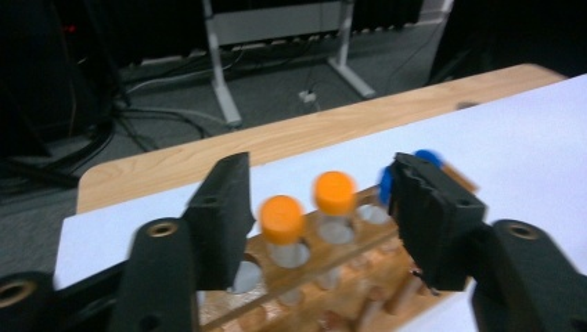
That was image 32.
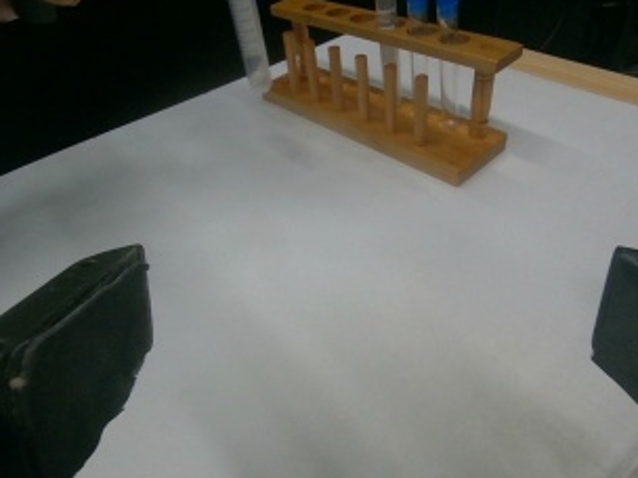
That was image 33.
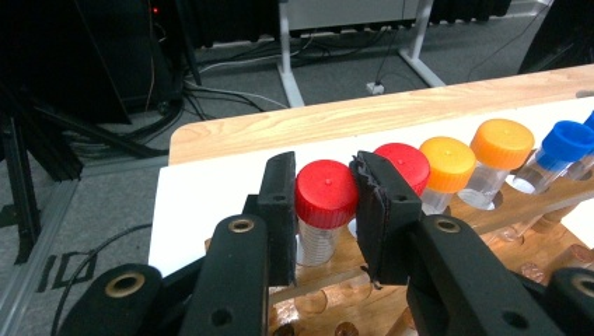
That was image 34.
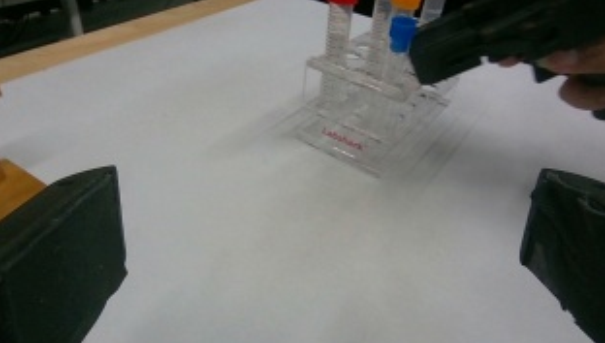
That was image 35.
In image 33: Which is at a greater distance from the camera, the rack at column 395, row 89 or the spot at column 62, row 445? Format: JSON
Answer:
{"answer": "rack at column 395, row 89"}
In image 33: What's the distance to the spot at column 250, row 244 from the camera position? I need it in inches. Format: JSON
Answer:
{"answer_in": 12.5}
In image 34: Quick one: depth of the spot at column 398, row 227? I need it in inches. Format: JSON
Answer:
{"answer_in": 2.9}
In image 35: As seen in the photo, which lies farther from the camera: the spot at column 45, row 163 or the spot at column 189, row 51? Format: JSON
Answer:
{"answer": "spot at column 189, row 51"}
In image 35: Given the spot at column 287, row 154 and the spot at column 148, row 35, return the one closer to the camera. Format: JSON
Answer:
{"answer": "spot at column 287, row 154"}
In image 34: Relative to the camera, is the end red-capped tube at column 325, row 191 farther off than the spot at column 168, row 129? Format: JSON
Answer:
{"answer": false}
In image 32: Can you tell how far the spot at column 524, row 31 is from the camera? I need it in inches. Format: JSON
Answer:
{"answer_in": 45.3}
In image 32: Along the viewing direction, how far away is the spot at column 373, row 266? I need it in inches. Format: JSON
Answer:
{"answer_in": 9.2}
